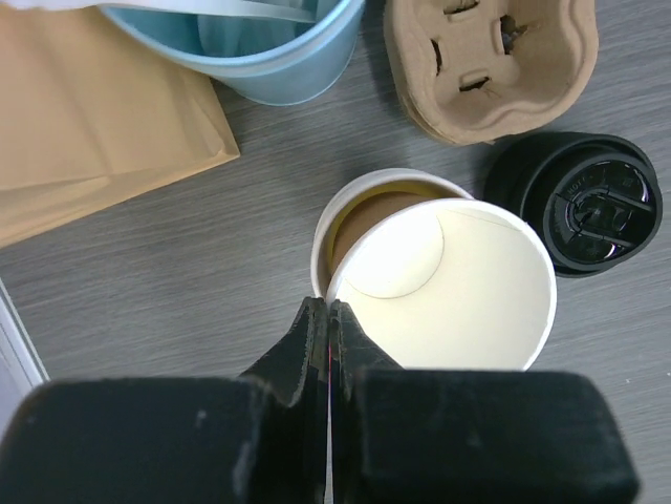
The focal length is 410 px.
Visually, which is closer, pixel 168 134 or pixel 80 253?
pixel 168 134

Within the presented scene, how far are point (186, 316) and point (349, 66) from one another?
0.729 feet

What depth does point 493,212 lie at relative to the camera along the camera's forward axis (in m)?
0.142

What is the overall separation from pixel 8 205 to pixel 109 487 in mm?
97

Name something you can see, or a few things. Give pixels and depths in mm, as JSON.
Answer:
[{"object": "paper cup", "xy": [440, 284], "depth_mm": 207}, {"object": "top black lid", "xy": [587, 205], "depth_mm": 240}]

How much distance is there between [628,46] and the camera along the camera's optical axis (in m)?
0.277

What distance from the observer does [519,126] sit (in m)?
0.228

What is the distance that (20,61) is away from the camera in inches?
3.68

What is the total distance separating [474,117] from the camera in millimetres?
234

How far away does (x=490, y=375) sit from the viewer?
0.113 ft

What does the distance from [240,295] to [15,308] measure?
0.583 ft

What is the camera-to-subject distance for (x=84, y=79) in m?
0.117

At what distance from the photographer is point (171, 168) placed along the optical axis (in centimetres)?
17.1

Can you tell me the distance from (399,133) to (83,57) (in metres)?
0.210

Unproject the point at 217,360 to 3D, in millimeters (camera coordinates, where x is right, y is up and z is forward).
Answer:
(-97, -87, 335)

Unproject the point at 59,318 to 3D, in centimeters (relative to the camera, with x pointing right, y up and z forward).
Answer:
(-21.9, -5.1, 32.2)

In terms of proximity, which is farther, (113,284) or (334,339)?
(113,284)

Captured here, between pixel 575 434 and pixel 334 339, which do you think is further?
pixel 334 339
